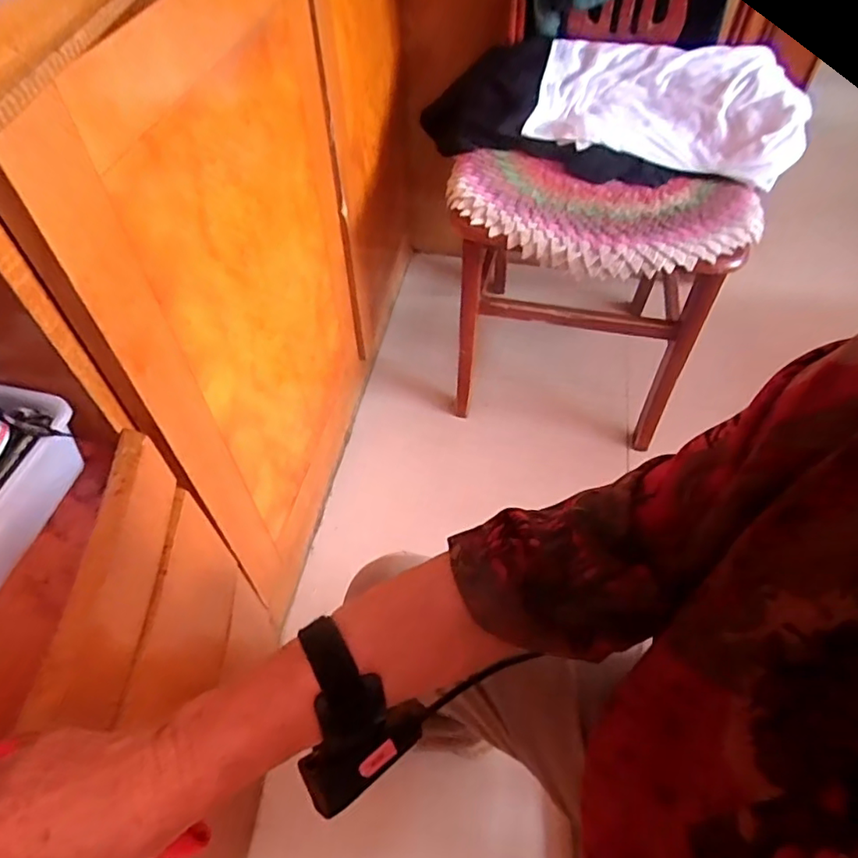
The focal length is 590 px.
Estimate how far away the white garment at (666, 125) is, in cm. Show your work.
Opposite edges: (543, 72), (806, 133)
Actual size ~ 36.1 cm
Apparent size = sqrt((806 - 543)**2 + (133 - 72)**2) = 270 px
Depth = focal length * actual size / apparent size = 590 * 36.1 / 270 = 78.9 cm
